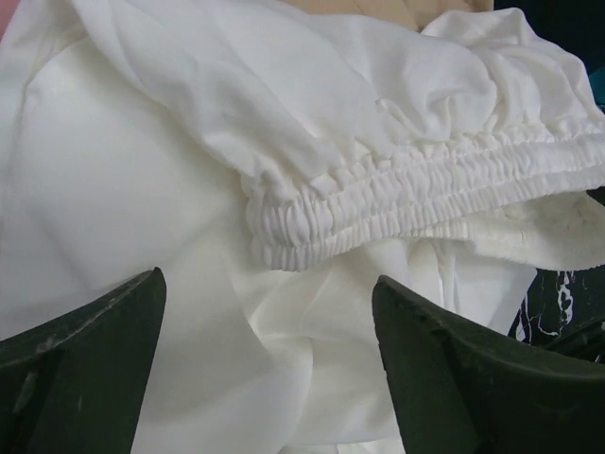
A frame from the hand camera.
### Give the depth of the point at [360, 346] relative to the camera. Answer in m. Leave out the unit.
0.193

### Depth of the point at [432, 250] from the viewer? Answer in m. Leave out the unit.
0.220

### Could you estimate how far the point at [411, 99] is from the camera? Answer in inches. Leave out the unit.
6.7

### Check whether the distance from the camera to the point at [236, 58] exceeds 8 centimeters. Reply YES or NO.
YES.

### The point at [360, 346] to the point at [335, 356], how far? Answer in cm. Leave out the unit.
1.3

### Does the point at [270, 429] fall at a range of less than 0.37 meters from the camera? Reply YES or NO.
YES.

